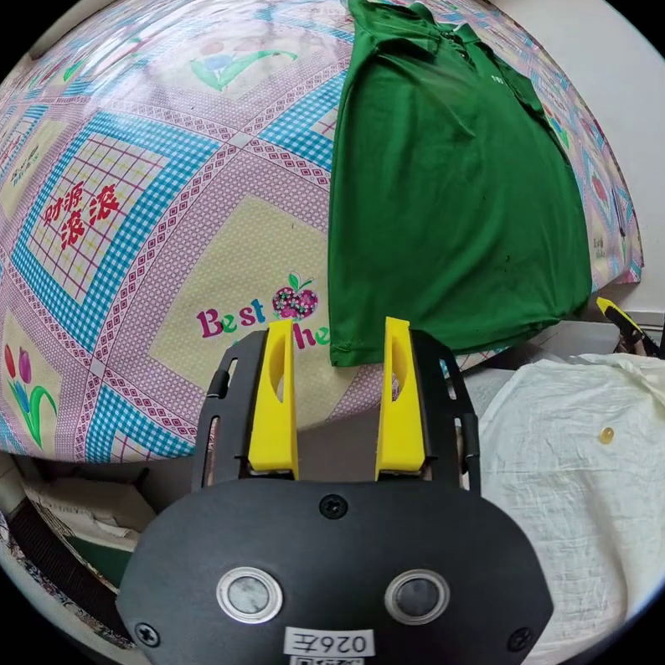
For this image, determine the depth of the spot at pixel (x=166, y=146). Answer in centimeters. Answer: Close to 16.4 cm.
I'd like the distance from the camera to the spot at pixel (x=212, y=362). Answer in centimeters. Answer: It's 19.8 cm away.
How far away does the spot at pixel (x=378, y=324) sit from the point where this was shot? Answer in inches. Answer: About 8.7 in from the camera.
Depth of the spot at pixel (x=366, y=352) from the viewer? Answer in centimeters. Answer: The depth is 21.7 cm.
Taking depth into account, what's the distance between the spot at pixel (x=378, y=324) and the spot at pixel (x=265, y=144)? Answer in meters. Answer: I'd say 0.213 m.
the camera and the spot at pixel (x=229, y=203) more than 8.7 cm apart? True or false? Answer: True.
